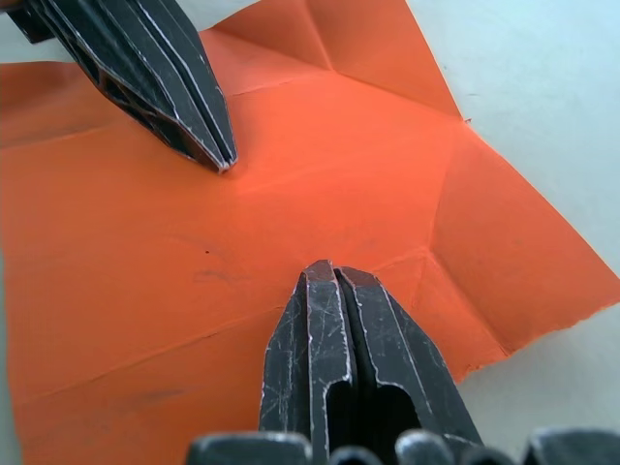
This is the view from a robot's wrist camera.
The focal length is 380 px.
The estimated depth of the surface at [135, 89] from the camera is 10 centimetres.
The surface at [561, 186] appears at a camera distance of 13 centimetres.
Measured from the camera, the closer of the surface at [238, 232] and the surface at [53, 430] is the surface at [53, 430].
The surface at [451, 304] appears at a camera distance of 10 centimetres.
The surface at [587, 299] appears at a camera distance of 10 centimetres.
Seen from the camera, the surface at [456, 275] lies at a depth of 10 centimetres.
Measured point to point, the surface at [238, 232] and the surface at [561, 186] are 11 centimetres apart.
